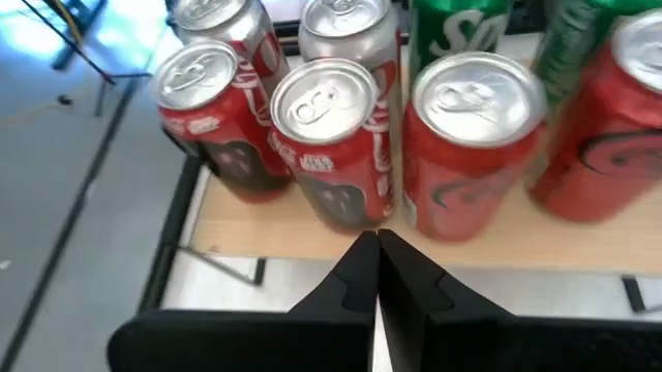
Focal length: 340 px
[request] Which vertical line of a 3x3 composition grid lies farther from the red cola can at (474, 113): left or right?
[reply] left
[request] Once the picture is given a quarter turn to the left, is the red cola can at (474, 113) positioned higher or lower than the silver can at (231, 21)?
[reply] higher
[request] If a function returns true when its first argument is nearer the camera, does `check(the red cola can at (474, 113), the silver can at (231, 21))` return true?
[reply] yes
